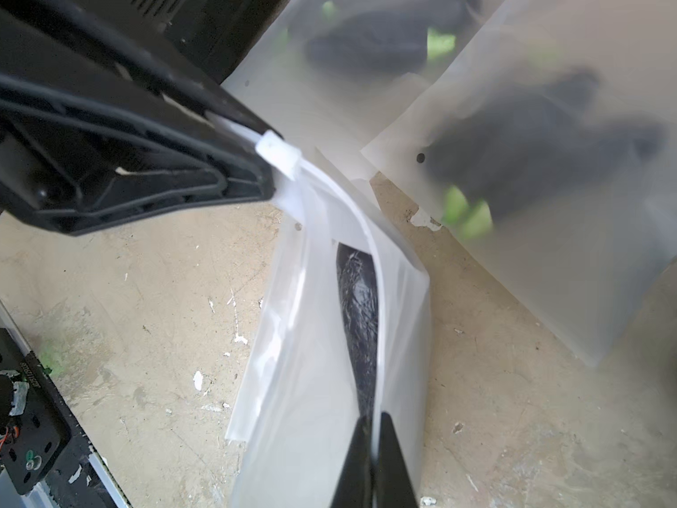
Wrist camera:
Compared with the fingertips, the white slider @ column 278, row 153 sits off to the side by 0.029 metres to the left.
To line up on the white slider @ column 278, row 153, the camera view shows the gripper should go up.
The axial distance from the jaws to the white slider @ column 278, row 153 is 0.034 metres.
